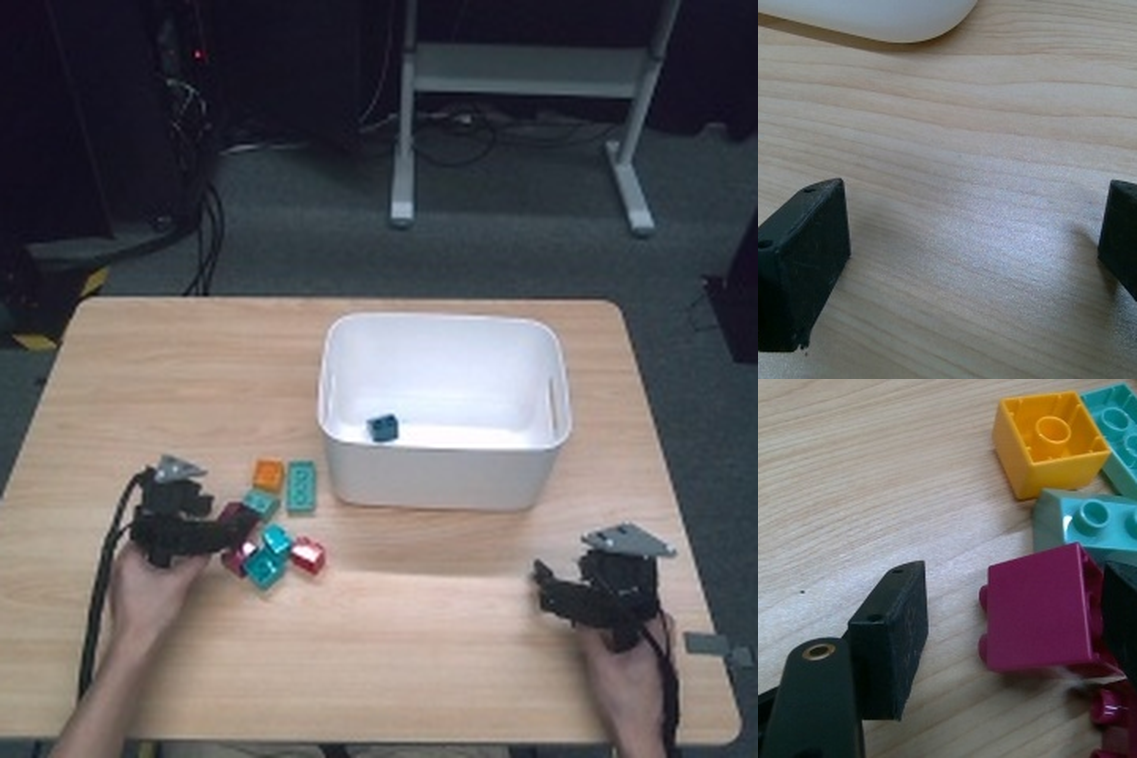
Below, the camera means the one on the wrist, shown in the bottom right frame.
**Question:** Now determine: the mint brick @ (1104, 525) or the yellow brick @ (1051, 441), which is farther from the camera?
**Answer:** The yellow brick.

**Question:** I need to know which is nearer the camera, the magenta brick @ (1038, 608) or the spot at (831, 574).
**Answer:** The magenta brick @ (1038, 608).

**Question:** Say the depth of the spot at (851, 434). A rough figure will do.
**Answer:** 5 inches.

